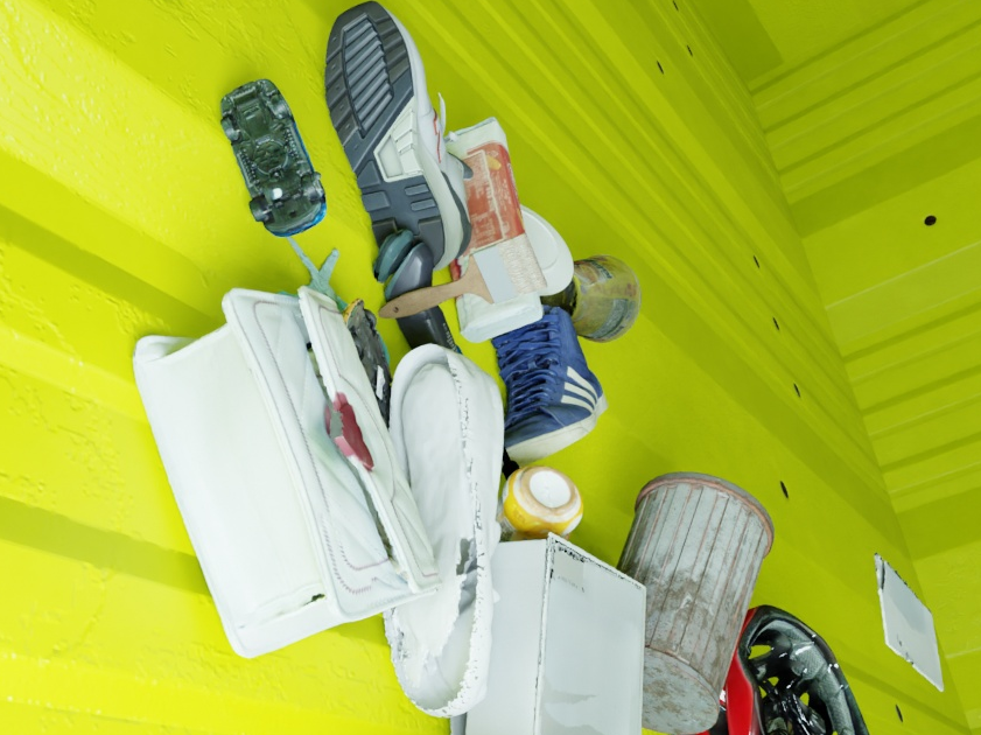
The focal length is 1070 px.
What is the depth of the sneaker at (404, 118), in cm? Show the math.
Edges: (349, 8), (445, 266)
True span parallel to the image plane ≈ 24.6 cm
Span in pixels = √((445 − 349)² + (266 − 8)²) = 275 px
Distance = focal length × true span / span in pixels = 1070 × 24.6 / 275 = 95.7 cm
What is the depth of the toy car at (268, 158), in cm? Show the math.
Edges: (247, 82), (299, 233)
True span parallel to the image plane ≈ 11.5 cm
Span in pixels = √((299 − 247)² + (233 − 82)²) = 160 px
Distance = focal length × true span / span in pixels = 1070 × 11.5 / 160 = 76.9 cm
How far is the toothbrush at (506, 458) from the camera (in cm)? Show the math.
Edges: (457, 344), (509, 476)
True span parallel to the image plane ≈ 11.9 cm
Span in pixels = √((509 − 457)² + (476 − 344)²) = 142 px
Distance = focal length × true span / span in pixels = 1070 × 11.9 / 142 = 89.7 cm
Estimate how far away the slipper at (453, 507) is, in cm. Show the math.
Edges: (448, 349), (437, 717)
True span parallel to the image plane ≈ 24.9 cm
Span in pixels = √((448 − 437)² + (717 − 349)²) = 368 px
Distance = focal length × true span / span in pixels = 1070 × 24.9 / 368 = 72.4 cm
